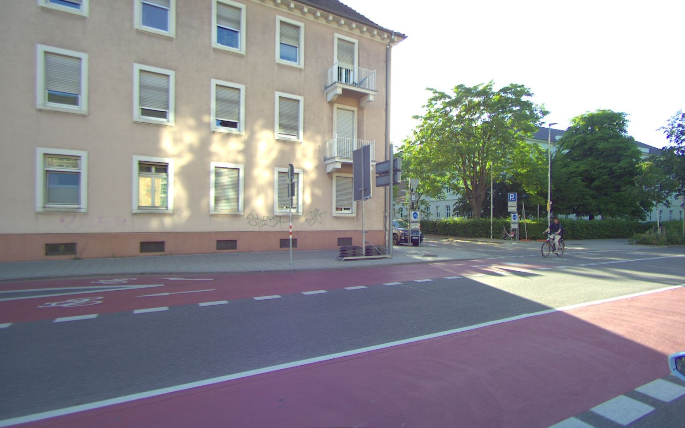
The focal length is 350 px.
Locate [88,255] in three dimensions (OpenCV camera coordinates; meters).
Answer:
(-9.11, 1.32, 12.45)

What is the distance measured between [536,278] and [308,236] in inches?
419

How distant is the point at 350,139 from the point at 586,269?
1179 cm

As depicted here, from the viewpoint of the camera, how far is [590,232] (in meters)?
30.4

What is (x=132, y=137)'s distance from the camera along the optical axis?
13.4 metres

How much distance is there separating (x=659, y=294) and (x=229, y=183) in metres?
14.3

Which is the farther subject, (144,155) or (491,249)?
(491,249)

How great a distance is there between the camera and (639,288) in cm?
730

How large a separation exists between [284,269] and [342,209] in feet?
27.7

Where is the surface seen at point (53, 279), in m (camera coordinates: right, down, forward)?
(-6.95, 1.44, 8.37)

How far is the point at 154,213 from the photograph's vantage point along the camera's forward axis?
544 inches

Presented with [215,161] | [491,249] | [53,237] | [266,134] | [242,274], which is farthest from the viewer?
[491,249]

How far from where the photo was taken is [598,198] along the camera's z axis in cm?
3586

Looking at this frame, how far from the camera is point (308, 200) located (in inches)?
675

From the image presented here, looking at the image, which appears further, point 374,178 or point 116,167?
point 374,178

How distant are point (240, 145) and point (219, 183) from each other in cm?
184

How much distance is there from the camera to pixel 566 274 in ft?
30.4

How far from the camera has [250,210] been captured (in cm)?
1570

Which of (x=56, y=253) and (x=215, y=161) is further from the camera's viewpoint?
(x=215, y=161)

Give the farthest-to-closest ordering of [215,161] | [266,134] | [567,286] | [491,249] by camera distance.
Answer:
[491,249] > [266,134] > [215,161] > [567,286]

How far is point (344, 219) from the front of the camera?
18.1m

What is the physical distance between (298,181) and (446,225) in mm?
22120

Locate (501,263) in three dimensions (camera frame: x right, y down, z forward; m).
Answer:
(5.20, 1.49, 11.71)
